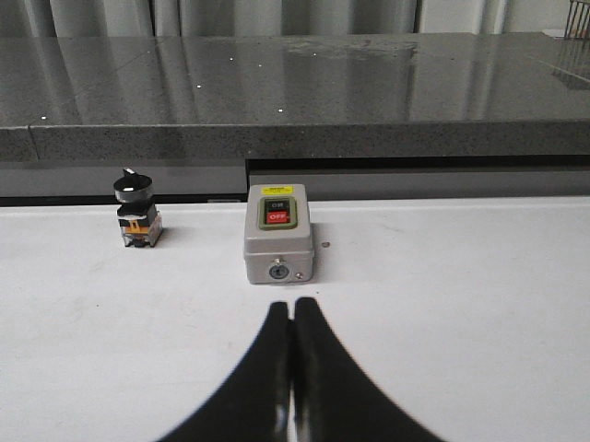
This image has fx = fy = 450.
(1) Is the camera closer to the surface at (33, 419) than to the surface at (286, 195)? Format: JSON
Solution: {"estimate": true}
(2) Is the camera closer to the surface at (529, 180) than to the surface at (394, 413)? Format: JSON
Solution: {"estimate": false}
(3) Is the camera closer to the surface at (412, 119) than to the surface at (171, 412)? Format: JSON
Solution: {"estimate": false}
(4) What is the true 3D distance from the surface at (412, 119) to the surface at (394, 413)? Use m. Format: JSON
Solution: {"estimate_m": 0.449}
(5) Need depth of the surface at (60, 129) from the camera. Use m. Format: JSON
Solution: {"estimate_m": 0.473}
